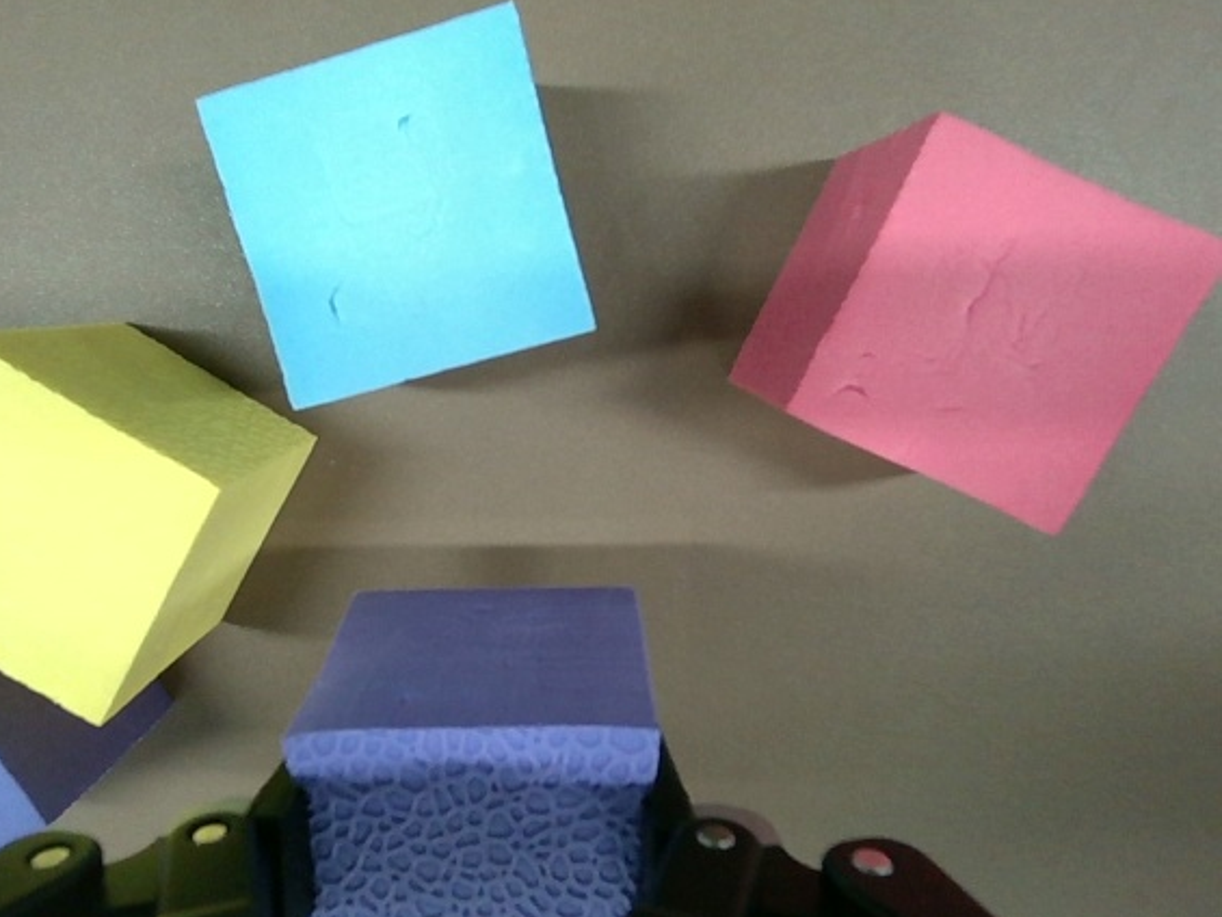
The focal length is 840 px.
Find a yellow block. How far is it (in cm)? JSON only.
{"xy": [65, 507], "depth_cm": 16.7}
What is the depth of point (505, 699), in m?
0.136
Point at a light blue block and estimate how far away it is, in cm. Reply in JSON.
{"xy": [396, 202], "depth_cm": 15.4}
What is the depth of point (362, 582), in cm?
23.2
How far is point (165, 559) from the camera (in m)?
0.168
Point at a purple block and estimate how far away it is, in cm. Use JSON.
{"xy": [476, 766], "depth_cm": 12.8}
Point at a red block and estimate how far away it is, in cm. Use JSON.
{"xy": [983, 319], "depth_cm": 15.3}
